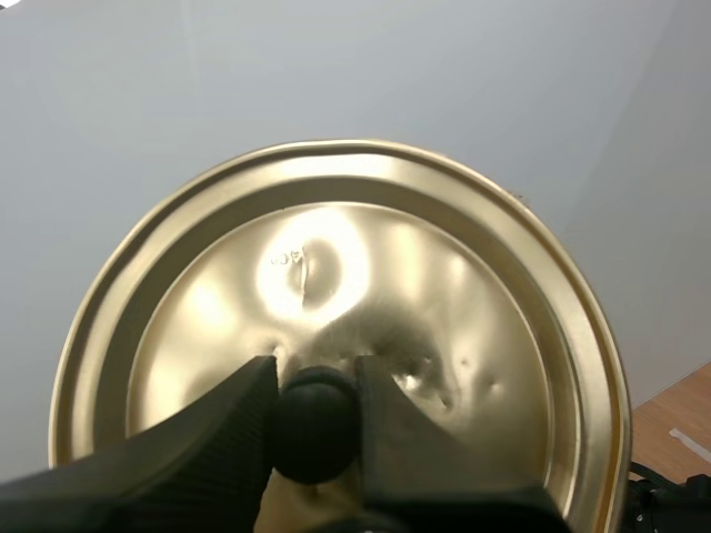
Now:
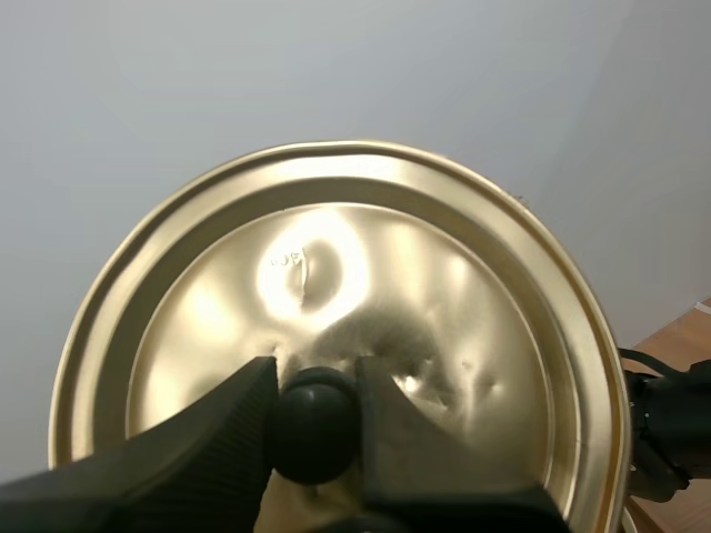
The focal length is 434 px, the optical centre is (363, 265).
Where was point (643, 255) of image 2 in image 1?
[672, 296]
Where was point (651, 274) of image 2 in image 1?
[681, 315]
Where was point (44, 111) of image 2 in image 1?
[91, 155]
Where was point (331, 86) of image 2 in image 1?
[359, 130]
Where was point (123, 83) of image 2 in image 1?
[163, 129]
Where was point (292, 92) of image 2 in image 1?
[321, 136]
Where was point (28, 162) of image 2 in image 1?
[72, 202]
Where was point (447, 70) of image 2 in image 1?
[471, 114]
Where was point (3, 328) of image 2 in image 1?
[38, 359]
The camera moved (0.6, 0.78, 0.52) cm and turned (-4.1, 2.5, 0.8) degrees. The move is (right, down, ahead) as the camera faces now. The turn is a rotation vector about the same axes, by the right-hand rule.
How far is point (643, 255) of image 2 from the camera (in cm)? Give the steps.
Same point in image 1: (672, 296)
Lens distortion: small
Without the rotation = (672, 296) rotated by (4.1, -2.5, -0.8) degrees = (644, 260)
Shift in y = 260 − 255 = 5 px, too small to triangulate
Depth ≈ 60.4 cm
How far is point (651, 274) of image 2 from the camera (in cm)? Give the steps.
Same point in image 1: (681, 315)
Lens distortion: small
Without the rotation = (681, 315) rotated by (4.1, -2.5, -0.8) degrees = (652, 279)
Shift in y = 279 − 274 = 5 px, too small to triangulate
Depth ≈ 62.0 cm
